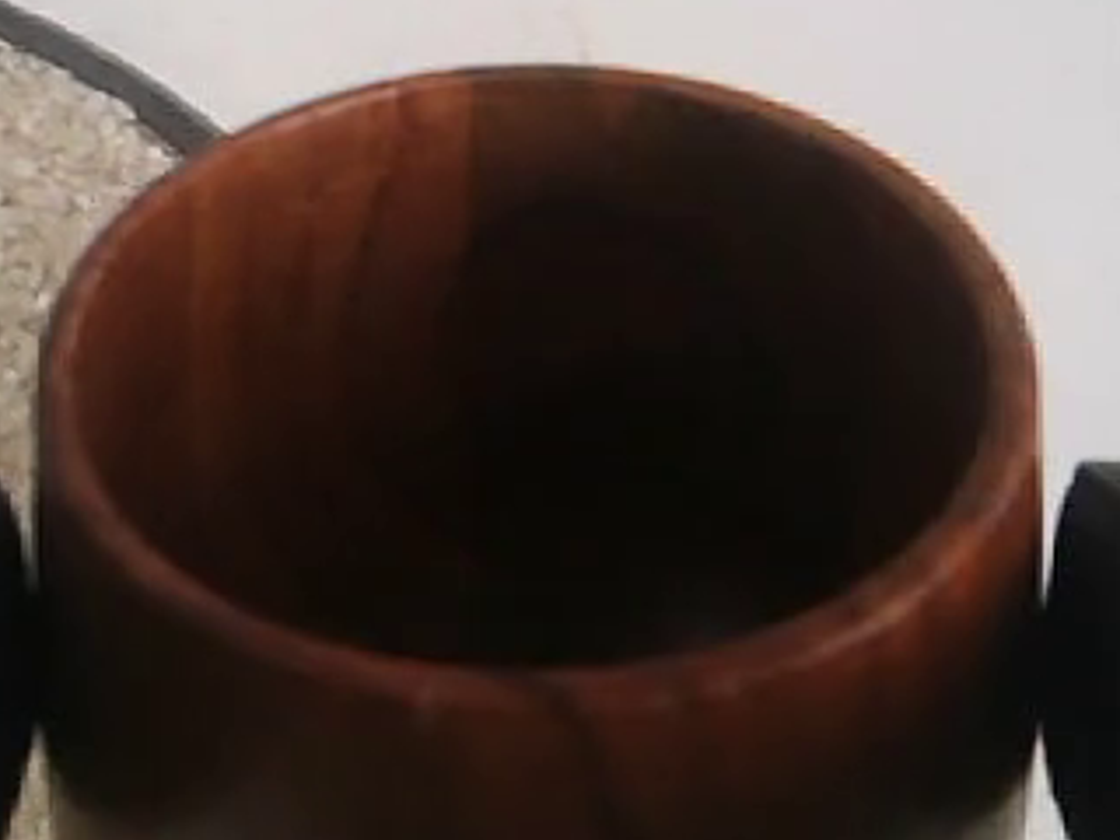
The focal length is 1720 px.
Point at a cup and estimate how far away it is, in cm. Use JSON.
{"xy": [540, 505], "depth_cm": 15.5}
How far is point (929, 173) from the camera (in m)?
0.379
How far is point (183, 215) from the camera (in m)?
0.127
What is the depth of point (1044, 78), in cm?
40.4
